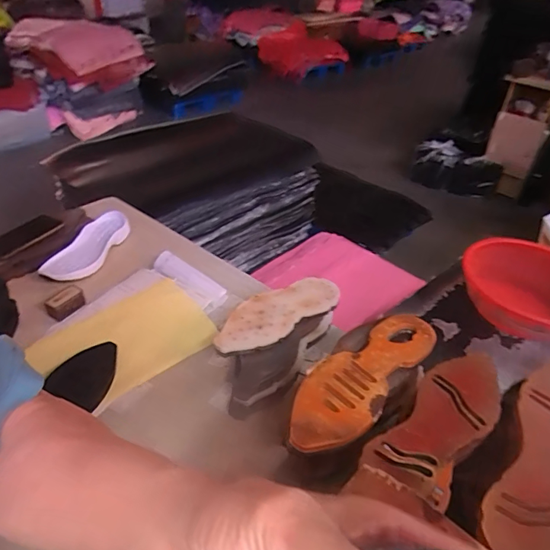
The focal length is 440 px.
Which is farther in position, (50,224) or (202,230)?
(202,230)

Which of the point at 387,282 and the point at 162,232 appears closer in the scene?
the point at 162,232

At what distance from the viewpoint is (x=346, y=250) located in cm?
194.2

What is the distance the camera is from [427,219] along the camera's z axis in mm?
2308

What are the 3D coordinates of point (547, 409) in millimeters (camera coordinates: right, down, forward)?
(349, 172, 559)

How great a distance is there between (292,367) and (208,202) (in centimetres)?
100.2

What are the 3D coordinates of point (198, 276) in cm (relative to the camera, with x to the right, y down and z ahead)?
(-16.2, 0.3, 92.0)

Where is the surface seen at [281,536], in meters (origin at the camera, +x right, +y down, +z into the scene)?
(0.002, 0.088, 0.148)

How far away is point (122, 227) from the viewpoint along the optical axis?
3.422 feet

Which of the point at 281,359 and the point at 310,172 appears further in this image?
the point at 310,172

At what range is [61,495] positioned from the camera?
0.807 ft

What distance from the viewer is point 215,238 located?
162.8cm

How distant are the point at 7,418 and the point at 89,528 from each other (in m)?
0.108

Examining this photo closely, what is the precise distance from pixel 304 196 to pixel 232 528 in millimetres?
1789

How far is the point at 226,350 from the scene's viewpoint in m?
0.658

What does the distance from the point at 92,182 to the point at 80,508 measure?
1.666 meters

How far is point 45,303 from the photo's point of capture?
819 millimetres

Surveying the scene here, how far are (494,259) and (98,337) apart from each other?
47.80 inches

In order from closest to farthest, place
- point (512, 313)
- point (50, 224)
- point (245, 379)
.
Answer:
1. point (245, 379)
2. point (50, 224)
3. point (512, 313)

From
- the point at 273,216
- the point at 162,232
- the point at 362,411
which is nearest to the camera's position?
the point at 362,411

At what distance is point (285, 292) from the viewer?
2.501 ft

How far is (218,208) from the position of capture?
157.0cm

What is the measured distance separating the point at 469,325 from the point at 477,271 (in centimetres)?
20.4
